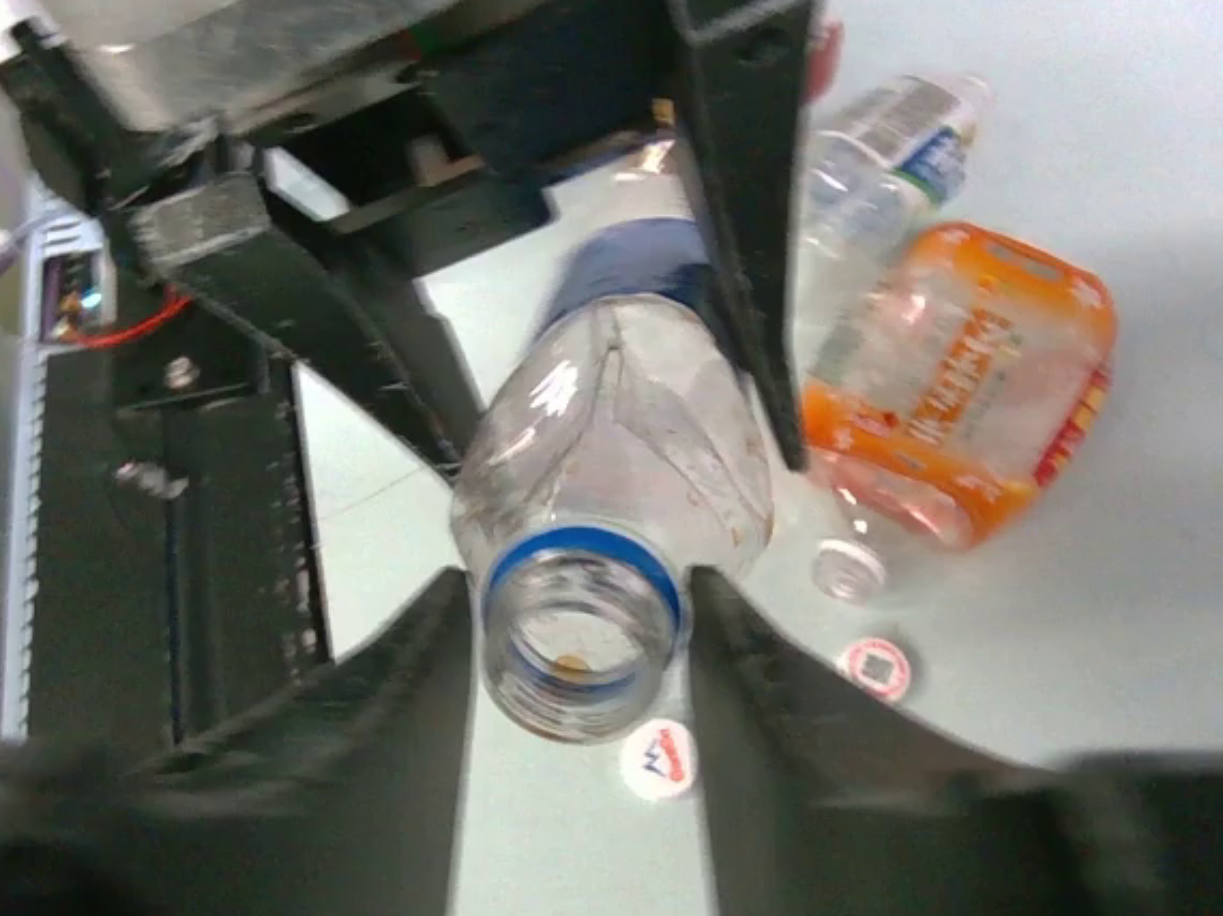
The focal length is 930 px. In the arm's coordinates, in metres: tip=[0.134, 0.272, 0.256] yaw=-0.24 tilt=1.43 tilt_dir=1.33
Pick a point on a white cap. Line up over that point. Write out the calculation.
White cap: at (659, 771)
Where the gripper would land: (578, 584)
Gap right in the picture ≈ 0.035 m
Gap up in the picture ≈ 0.025 m, ignoring height (the point only appears below the landing spot because of the viewpoint)
Picture right, in the arm's axes = (cos(yaw), sin(yaw)) = (cos(-0.24), sin(-0.24)) = (0.971, -0.238)
Picture up, in the arm's axes = (-sin(yaw), cos(yaw)) = (0.238, 0.971)
Move = gap right × picture right + gap up × picture up = 0.035 × (0.971, -0.238) + 0.025 × (0.238, 0.971) = (0.040, 0.016) m
New position = tip + move = (0.134, 0.272) + (0.040, 0.016) = (0.174, 0.288) m
Length of the move = √(0.040² + 0.016²) = 0.043 m
Already lined up (within 0.02 m)? 0.043 ≥ 0.02, so no
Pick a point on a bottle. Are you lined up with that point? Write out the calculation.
Bottle: at (616, 470)
Where the gripper would land: (578, 584)
Gap right in the picture ≈ 0.006 m
Gap up in the picture ≈ 0.017 m
Picture right, in the arm's axes = (cos(yaw), sin(yaw)) = (cos(-0.24), sin(-0.24)) = (0.971, -0.238)
Picture up, in the arm's axes = (-sin(yaw), cos(yaw)) = (0.238, 0.971)
Move = gap right × picture right + gap up × picture up = 0.006 × (0.971, -0.238) + 0.017 × (0.238, 0.971) = (0.010, 0.015) m
New position = tip + move = (0.134, 0.272) + (0.010, 0.015) = (0.144, 0.287) m
Length of the move = √(0.010² + 0.015²) = 0.018 m
Lined up (within 0.02 m)? 0.018 < 0.02, so yes
